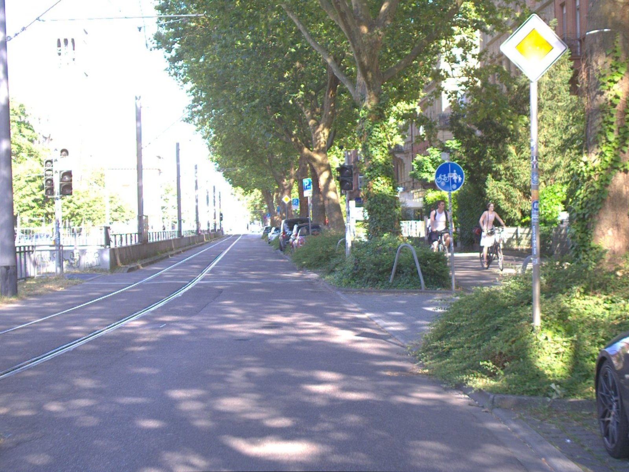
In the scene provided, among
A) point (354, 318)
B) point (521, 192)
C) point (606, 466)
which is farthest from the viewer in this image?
point (521, 192)

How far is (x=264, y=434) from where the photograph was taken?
32.5ft

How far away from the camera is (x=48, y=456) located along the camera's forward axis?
902 cm

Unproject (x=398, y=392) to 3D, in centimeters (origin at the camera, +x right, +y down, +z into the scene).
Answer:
(78, 144, 1246)

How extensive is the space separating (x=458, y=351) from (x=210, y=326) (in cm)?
854

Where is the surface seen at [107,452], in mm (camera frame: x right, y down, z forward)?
(-1421, 1476, 9218)

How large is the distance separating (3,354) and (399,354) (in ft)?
15.9

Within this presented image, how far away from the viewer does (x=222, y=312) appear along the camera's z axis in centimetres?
2501

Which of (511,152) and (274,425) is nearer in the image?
(274,425)

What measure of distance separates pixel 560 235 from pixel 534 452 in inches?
1411

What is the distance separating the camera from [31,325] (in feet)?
71.1

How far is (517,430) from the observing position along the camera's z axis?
10.0 metres

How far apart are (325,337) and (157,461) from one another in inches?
393

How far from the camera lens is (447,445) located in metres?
9.46

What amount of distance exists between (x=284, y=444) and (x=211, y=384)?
12.7 ft

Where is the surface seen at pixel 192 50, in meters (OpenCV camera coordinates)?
(-4.73, -7.12, 52.12)

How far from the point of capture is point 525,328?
11996 mm

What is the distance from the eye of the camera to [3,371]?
14.5 metres

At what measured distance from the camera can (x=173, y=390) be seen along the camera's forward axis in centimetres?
1275

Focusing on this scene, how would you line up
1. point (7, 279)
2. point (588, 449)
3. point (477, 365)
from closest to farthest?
1. point (588, 449)
2. point (477, 365)
3. point (7, 279)

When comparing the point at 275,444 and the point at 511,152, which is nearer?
the point at 275,444

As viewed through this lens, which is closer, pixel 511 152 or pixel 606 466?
pixel 606 466

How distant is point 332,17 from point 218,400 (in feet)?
90.6
